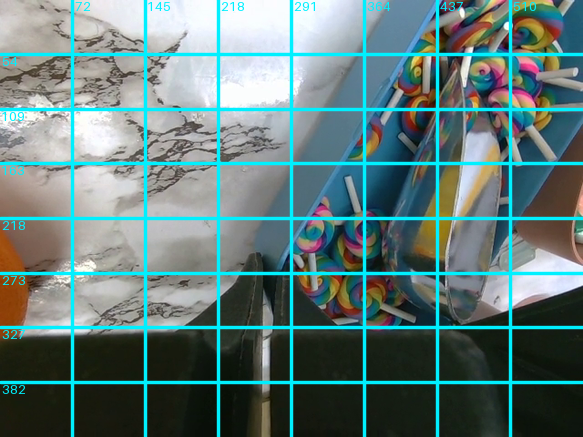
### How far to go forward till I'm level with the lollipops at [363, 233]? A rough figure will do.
23 mm.

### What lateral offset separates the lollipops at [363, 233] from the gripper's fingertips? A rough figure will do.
39 mm to the right.

